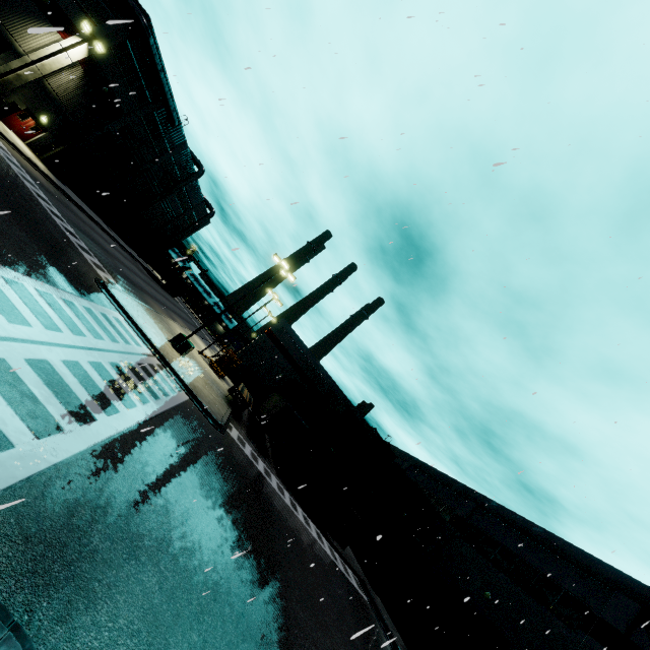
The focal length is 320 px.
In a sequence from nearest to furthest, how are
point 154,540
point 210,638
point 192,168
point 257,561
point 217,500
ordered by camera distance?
point 210,638, point 154,540, point 257,561, point 217,500, point 192,168

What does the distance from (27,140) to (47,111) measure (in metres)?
3.56

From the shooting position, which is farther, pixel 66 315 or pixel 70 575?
pixel 66 315

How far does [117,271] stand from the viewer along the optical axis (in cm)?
2664

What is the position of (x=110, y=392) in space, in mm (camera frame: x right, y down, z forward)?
(-6310, 1984, 9547)

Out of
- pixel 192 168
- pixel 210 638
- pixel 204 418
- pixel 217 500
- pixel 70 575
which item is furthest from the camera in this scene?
pixel 192 168

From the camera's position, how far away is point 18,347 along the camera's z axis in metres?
7.13

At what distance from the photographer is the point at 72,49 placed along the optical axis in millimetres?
26031

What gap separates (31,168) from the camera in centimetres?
2594

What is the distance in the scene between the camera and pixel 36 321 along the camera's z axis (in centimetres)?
866

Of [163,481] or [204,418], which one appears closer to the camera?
[163,481]

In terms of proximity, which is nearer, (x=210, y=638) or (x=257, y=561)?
(x=210, y=638)

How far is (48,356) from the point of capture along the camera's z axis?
26.0 ft

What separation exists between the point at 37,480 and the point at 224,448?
40.1 ft

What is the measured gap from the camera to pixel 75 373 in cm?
855

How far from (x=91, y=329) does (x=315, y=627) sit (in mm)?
12761

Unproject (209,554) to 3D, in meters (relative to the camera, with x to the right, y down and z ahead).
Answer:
(-2.85, 5.65, 8.02)

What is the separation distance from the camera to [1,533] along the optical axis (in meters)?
4.04

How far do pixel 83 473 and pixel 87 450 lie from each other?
732 millimetres

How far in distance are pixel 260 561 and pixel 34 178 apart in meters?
29.4

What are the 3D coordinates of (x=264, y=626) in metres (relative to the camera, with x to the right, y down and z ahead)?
(-1.47, 7.31, 7.89)

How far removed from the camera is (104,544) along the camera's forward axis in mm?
5328

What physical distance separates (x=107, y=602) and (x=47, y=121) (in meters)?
40.2
